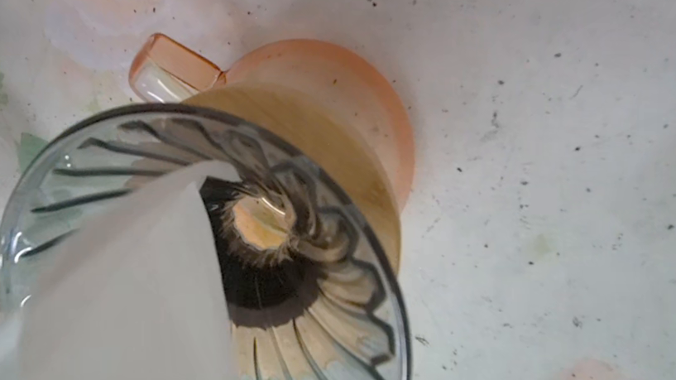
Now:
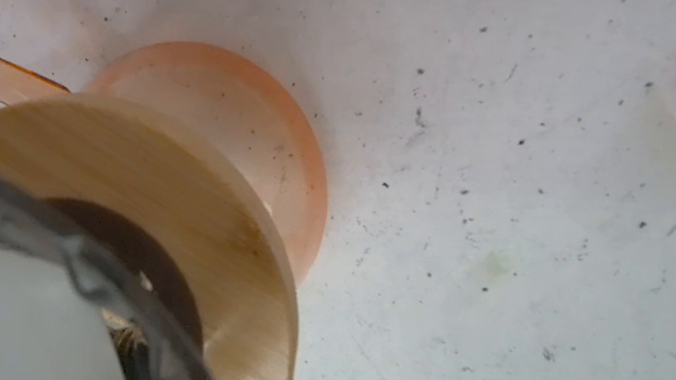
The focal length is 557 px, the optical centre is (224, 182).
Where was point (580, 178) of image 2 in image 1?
[623, 183]
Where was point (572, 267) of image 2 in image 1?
[606, 254]
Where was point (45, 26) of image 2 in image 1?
[199, 13]
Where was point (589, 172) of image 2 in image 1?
[631, 179]
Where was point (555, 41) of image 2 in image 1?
[617, 71]
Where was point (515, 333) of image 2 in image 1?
[551, 301]
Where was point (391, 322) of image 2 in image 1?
[449, 279]
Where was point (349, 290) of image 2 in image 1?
[418, 249]
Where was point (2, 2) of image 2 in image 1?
out of view
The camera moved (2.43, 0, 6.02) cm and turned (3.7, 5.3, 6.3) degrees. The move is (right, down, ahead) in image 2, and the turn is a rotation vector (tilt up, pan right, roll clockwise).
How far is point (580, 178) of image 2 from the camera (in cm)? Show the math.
Match in image 1: (623, 183)
Lens distortion: small
With the camera's turn undone = (623, 183) rotated by (-3.7, -5.3, -6.3) degrees = (549, 179)
Shift in x = 549 - 580 = -31 px
Pixels from centre = 549 - 224 = 325 px
Depth = (focal length * move right - pixels from centre * move ahead) / shift = (557 * 2.43 - 325 * 6.02) / (-31) = (1353.51 - 1956.5) / (-31) = -602.99 / (-31) = 19.5 cm
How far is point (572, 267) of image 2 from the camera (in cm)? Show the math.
Match in image 1: (606, 254)
Lens distortion: small
With the camera's turn undone = (606, 254) rotated by (-3.7, -5.3, -6.3) degrees = (544, 248)
Shift in x = 544 - 572 = -28 px
Pixels from centre = 544 - 224 = 320 px
Depth = (focal length * move right - pixels from centre * move ahead) / shift = (557 * 2.43 - 320 * 6.02) / (-28) = (1353.51 - 1926.4) / (-28) = -572.89 / (-28) = 20.5 cm
